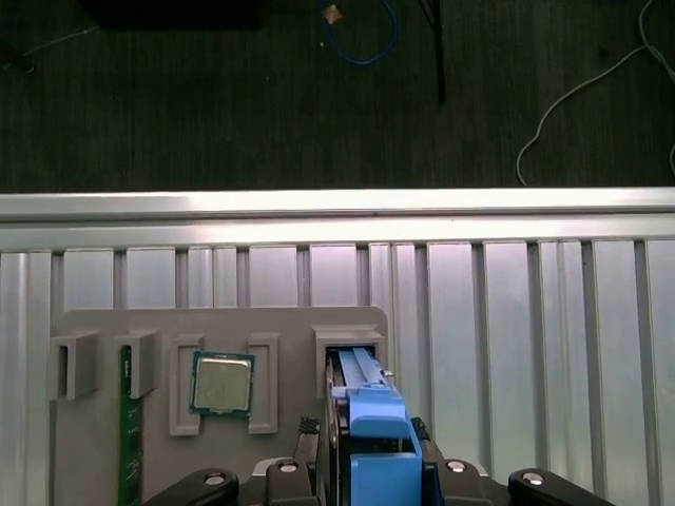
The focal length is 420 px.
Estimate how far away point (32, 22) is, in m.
1.089
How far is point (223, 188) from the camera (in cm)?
109.9
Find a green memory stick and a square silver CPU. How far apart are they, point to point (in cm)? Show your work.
Green memory stick: pixel (130, 443), depth ≈ 23.7 cm
Square silver CPU: pixel (223, 382), depth ≈ 24.6 cm
Difference across the image ≈ 6.1 cm
Depth difference = 24.6 − 23.7 = 0.9 cm
Straight-line distance = √(difference across the image² + depth difference²) = √(6.1² + 0.9²) = 6.2 cm
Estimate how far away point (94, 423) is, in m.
0.251
